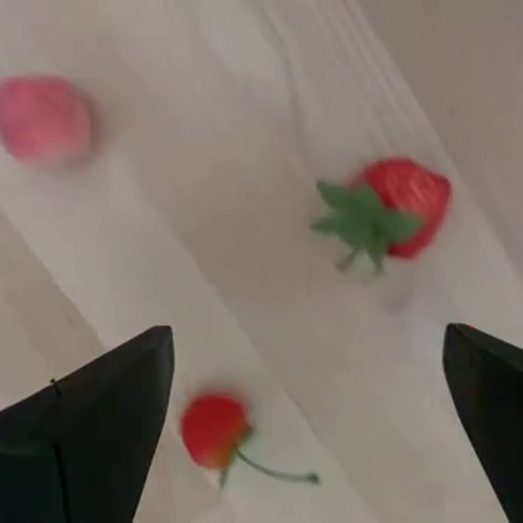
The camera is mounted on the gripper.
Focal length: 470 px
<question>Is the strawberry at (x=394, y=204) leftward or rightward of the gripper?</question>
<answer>Right</answer>
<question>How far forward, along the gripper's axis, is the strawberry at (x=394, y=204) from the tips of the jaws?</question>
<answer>~1.4 inches</answer>
